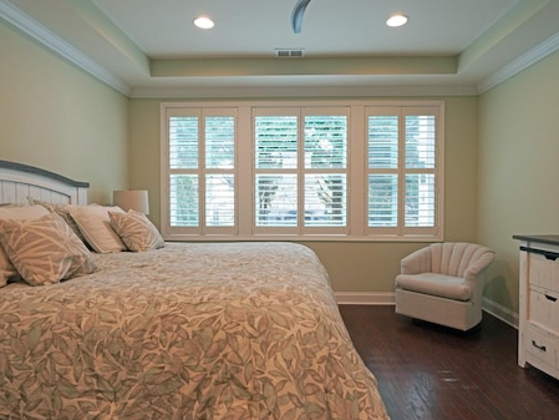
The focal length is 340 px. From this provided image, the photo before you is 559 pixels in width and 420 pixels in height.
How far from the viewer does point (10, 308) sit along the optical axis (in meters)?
1.31

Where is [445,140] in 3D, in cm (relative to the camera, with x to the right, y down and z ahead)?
(201, -85, 401)

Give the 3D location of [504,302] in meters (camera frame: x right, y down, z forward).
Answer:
(2.34, 0.95, 3.41)

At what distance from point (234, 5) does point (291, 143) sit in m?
1.73

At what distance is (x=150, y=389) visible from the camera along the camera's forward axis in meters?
1.20

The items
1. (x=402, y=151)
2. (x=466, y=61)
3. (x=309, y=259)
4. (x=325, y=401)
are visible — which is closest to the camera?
(x=325, y=401)

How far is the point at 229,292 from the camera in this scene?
137 cm

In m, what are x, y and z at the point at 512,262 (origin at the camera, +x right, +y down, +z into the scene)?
(2.36, 0.53, 3.33)

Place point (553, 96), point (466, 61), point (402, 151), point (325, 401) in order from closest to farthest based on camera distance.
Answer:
point (325, 401) → point (553, 96) → point (466, 61) → point (402, 151)

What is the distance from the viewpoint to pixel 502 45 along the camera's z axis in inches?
113

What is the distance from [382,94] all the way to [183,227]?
2928 mm

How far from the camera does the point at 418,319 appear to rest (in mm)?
3321

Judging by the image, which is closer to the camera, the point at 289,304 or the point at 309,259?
the point at 289,304

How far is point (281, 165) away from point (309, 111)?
730mm

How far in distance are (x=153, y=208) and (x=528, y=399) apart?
4.01 metres

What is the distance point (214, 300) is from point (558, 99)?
3.26 metres

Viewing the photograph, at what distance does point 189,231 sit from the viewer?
13.9 ft

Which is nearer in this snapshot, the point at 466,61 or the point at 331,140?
the point at 466,61

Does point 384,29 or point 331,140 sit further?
point 331,140

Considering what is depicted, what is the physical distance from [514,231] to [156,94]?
4285 mm

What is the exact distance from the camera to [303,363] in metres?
1.15

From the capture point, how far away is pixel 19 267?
157 centimetres

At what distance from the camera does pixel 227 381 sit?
3.86 feet
